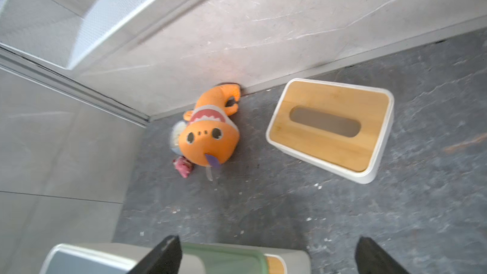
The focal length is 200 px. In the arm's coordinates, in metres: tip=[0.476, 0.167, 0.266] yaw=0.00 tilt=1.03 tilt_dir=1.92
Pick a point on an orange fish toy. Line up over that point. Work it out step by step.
Orange fish toy: at (210, 135)
Spot straight below the gripper: (356, 244)
Gap right in the image ≈ -0.233 m
Gap up in the image ≈ 0.175 m
Image right, in the arm's axes = (cos(yaw), sin(yaw)) = (cos(0.00), sin(0.00)) = (1.000, 0.000)
Image up, in the arm's axes = (-sin(yaw), cos(yaw)) = (0.000, 1.000)
Move = gap right × image right + gap up × image up = -0.233 × (1.000, 0.000) + 0.175 × (0.000, 1.000) = (-0.233, 0.175) m
Goal = tip + move = (0.476, 0.167) + (-0.233, 0.175) = (0.243, 0.342) m
Distance to move = √((-0.233)² + 0.175²) = 0.291 m
Lined up already (within 0.02 m)? 0.291 ≥ 0.02, so no
